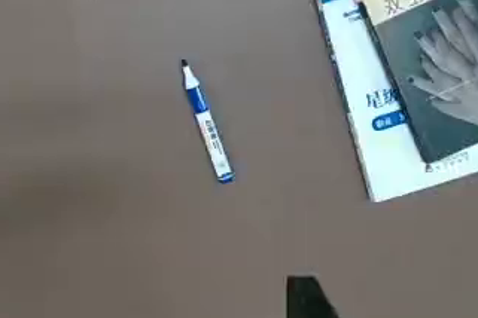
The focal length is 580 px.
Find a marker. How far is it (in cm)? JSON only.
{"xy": [192, 88], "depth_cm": 60.3}
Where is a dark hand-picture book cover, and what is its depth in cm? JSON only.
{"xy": [474, 69], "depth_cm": 59.2}
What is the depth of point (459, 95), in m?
0.59
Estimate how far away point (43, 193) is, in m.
0.61
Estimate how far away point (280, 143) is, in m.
0.62
